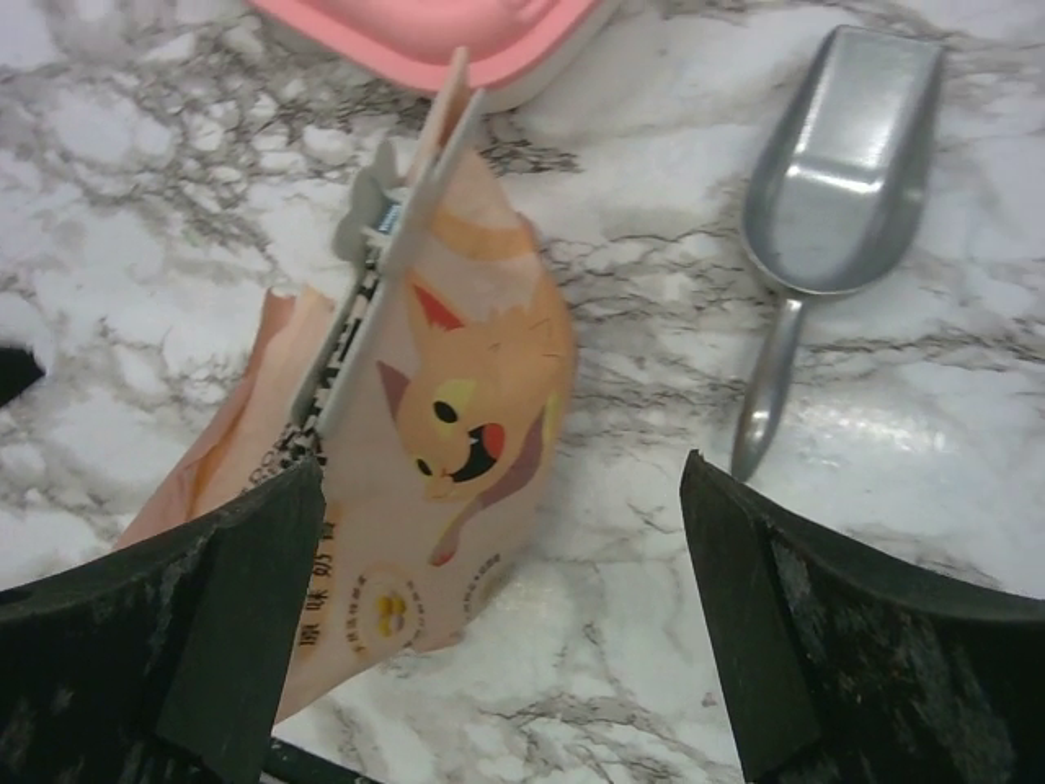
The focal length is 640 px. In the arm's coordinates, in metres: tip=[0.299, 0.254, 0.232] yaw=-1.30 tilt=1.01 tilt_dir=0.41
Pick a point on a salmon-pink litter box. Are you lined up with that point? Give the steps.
Salmon-pink litter box: at (520, 41)
Going straight down, the gripper lands at: (602, 477)
Gap right in the picture ≈ -0.024 m
Gap up in the picture ≈ 0.203 m
Picture right, in the arm's axes = (cos(yaw), sin(yaw)) = (cos(-1.30), sin(-1.30)) = (0.267, -0.964)
Picture up, in the arm's axes = (-sin(yaw), cos(yaw)) = (0.964, 0.267)
Move = gap right * picture right + gap up * picture up = -0.024 * (0.267, -0.964) + 0.203 * (0.964, 0.267) = (0.189, 0.077) m
Goal = tip + move = (0.299, 0.254) + (0.189, 0.077) = (0.488, 0.331) m
Distance to move = sqrt(0.189^2 + 0.077^2) = 0.204 m
Lined up (within 0.02 m)? 0.204 >= 0.02, so no
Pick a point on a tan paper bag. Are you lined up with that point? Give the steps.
Tan paper bag: at (426, 387)
Going straight down, the gripper lands at: (602, 477)
Gap right in the picture ≈ -0.055 m
Gap up in the picture ≈ 0.036 m
Picture right, in the arm's axes = (cos(yaw), sin(yaw)) = (cos(-1.30), sin(-1.30)) = (0.267, -0.964)
Picture up, in the arm's axes = (-sin(yaw), cos(yaw)) = (0.964, 0.267)
Move = gap right * picture right + gap up * picture up = -0.055 * (0.267, -0.964) + 0.036 * (0.964, 0.267) = (0.020, 0.063) m
Goal = tip + move = (0.299, 0.254) + (0.020, 0.063) = (0.319, 0.317) m
Distance to move = sqrt(0.020^2 + 0.063^2) = 0.066 m
Lined up (within 0.02 m)? 0.066 >= 0.02, so no
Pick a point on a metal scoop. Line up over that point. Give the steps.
Metal scoop: at (836, 191)
Going straight down, the gripper lands at: (602, 477)
Gap right in the picture ≈ 0.130 m
Gap up in the picture ≈ 0.150 m
Picture right, in the arm's axes = (cos(yaw), sin(yaw)) = (cos(-1.30), sin(-1.30)) = (0.267, -0.964)
Picture up, in the arm's axes = (-sin(yaw), cos(yaw)) = (0.964, 0.267)
Move = gap right * picture right + gap up * picture up = 0.130 * (0.267, -0.964) + 0.150 * (0.964, 0.267) = (0.179, -0.085) m
Goal = tip + move = (0.299, 0.254) + (0.179, -0.085) = (0.478, 0.169) m
Distance to move = sqrt(0.179^2 + (-0.085)^2) = 0.198 m
Already lined up (within 0.02 m)? 0.198 >= 0.02, so no
